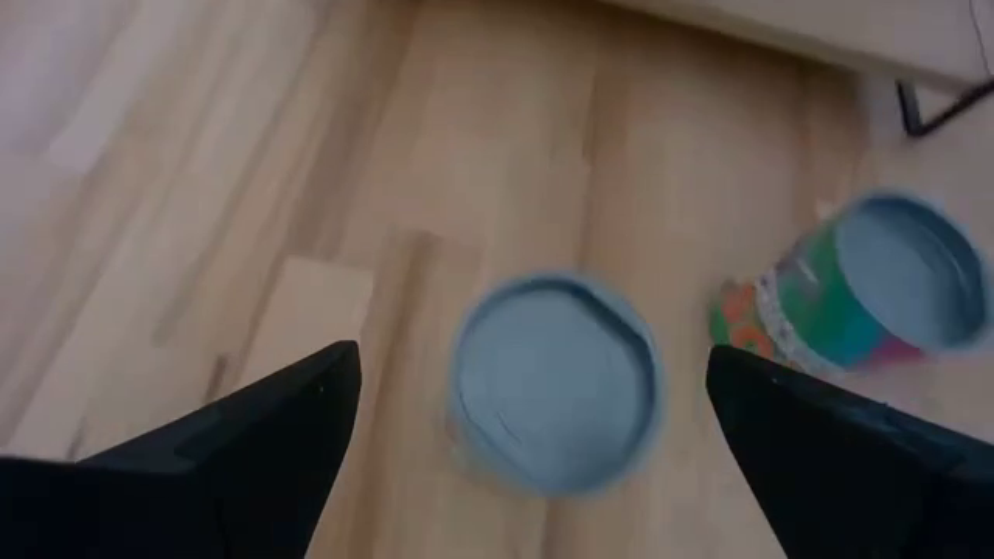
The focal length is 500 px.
Q1. The multicoloured can, left or right of the fingertips, and how much?
A1. right: 12.1 centimeters

Q2. Quick check: fingertips to the multicoloured can, along the approach axis, how far?
A2. about 6.8 centimeters

